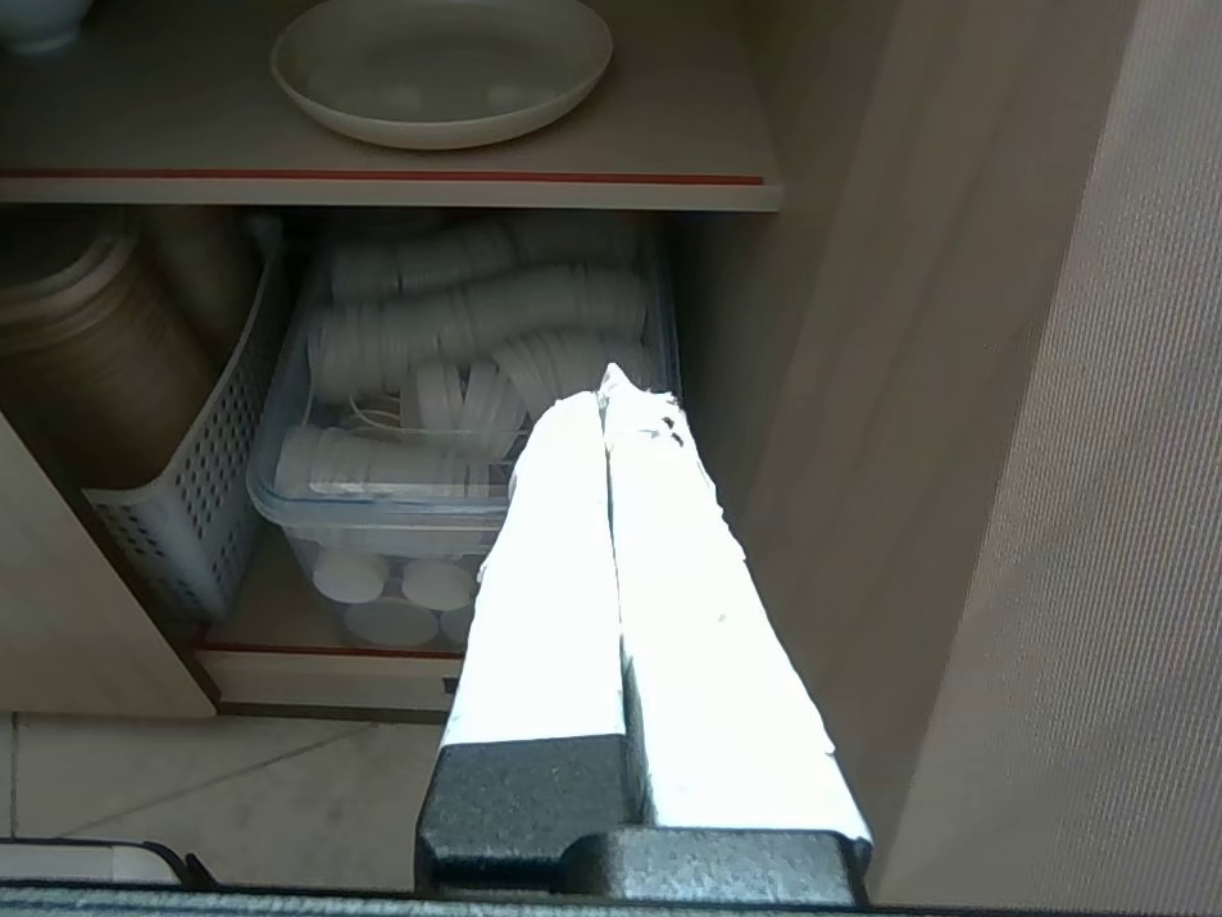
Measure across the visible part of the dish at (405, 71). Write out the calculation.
Actual span ≈ 19.6 cm
Edge pixels: (272, 71), (603, 71)
Span in the image = 603 - 272 = 331 px
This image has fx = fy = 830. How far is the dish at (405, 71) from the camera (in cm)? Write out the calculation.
Distance from the camera = focal length * actual span / span in the image = 830 * 19.6 / 331 = 49.1 cm
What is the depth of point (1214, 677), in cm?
16.0
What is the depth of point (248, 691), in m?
0.706
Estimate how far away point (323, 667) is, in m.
0.682
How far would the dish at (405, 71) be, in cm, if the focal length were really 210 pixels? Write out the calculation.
Distance from the camera = focal length * actual span / span in the image = 210 * 19.6 / 331 = 12.4 cm
